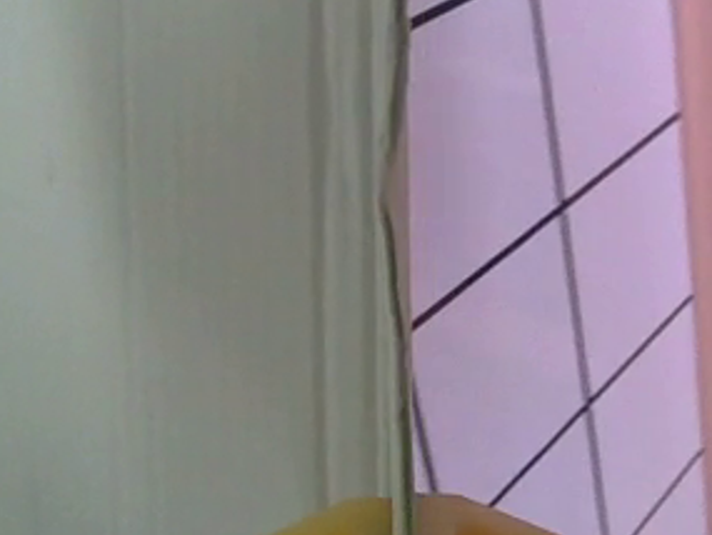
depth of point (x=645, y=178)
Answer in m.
roughly 0.440 m
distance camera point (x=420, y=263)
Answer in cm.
roughly 34.1 cm
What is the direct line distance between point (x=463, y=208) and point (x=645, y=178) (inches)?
roughly 5.1 in
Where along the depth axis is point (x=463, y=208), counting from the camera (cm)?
roughly 35.1 cm
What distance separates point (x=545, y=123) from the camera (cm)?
roughly 37.6 cm
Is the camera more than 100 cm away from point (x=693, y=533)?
no
